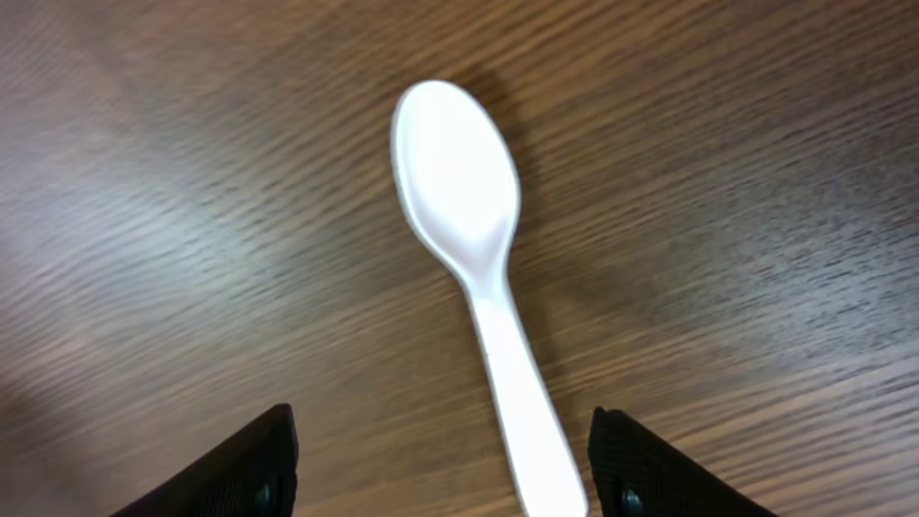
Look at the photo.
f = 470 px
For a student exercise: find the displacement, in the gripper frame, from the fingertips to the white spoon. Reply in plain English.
To get to the white spoon: 0.0 cm right, 3.5 cm up and 5.6 cm forward.
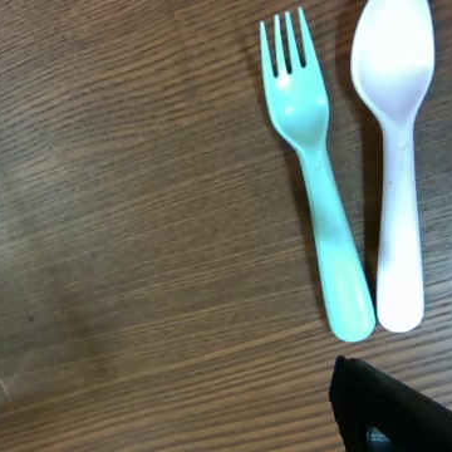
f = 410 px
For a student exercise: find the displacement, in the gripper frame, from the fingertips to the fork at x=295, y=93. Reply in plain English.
To get to the fork at x=295, y=93: 5.4 cm right, 5.0 cm up and 11.3 cm forward.
